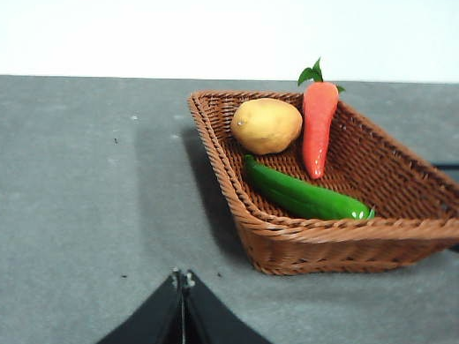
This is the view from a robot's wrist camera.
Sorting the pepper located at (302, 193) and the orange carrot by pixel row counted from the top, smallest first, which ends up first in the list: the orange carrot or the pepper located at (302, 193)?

the orange carrot

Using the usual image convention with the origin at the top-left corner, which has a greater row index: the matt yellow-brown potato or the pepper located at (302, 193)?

the pepper

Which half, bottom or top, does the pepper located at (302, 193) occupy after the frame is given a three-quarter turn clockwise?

top

